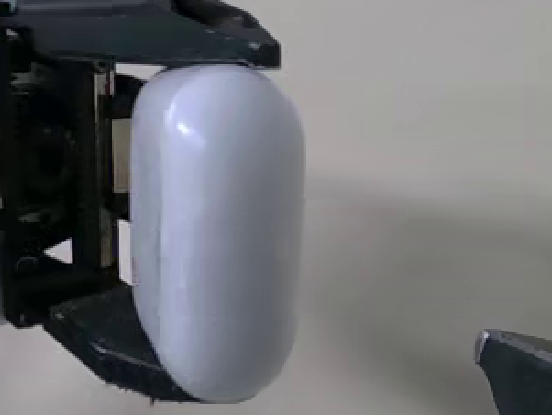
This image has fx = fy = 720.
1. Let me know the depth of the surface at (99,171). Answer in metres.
0.178
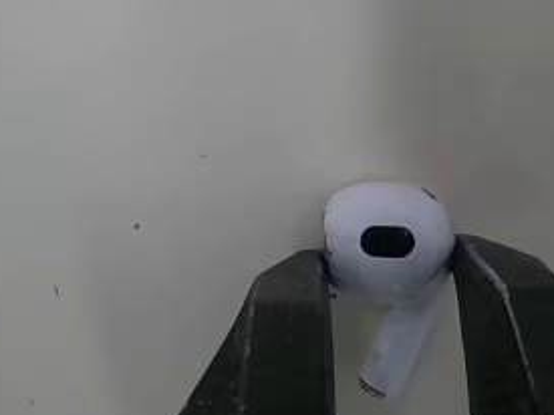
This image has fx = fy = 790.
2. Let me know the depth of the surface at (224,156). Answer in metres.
0.102
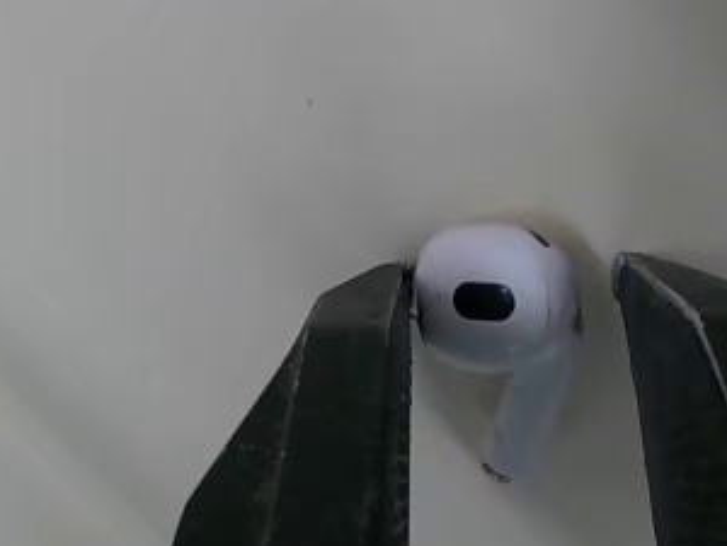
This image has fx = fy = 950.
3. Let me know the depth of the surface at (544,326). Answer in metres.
0.093
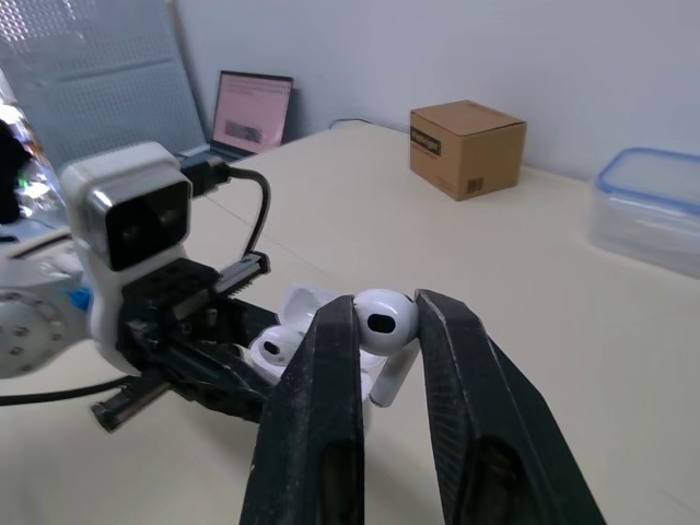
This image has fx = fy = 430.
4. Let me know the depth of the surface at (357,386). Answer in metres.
0.066
